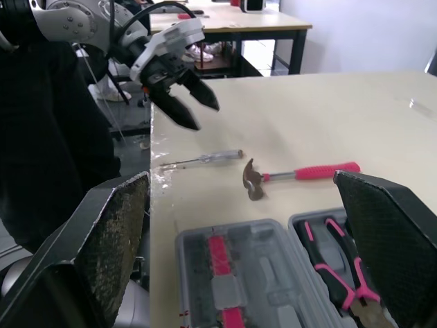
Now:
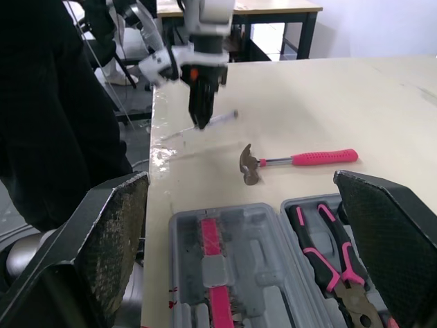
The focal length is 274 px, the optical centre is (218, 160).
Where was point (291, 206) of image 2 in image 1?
[298, 222]
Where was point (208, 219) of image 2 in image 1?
[216, 237]
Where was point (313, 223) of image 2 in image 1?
[322, 238]
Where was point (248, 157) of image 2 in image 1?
[251, 171]
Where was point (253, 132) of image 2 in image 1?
[253, 146]
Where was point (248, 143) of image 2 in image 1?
[250, 157]
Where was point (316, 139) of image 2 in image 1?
[316, 152]
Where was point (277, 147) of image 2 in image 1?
[279, 161]
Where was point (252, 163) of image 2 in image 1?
[255, 178]
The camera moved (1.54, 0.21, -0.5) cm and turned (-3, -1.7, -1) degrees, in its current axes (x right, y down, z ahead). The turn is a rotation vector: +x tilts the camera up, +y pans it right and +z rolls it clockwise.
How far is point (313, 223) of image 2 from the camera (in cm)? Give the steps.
In image 1: (322, 238)
Lens distortion: small
With the camera's turn undone = (322, 238) rotated by (3, 1.7, 1) degrees = (329, 225)
Disparity in x = 329 - 313 = 16 px
Pixels from centre = 329 - 218 = 111 px
Depth = (focal length · move right - pixels from centre · move ahead) / disparity = (274 · 1.54 - 111 · (-0.5)) / 16 = (421.96 - (-55.5)) / 16 = 477.46 / 16 = 29.8 cm
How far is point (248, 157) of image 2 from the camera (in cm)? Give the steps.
In image 1: (251, 171)
Lens distortion: small
With the camera's turn undone = (251, 171) rotated by (3, 1.7, 1) degrees = (259, 157)
Disparity in x = 259 - 248 = 11 px
Pixels from centre = 259 - 218 = 41 px
Depth = (focal length · move right - pixels from centre · move ahead) / disparity = (274 · 1.54 - 41 · (-0.5)) / 11 = (421.96 - (-20.5)) / 11 = 442.46 / 11 = 40.2 cm
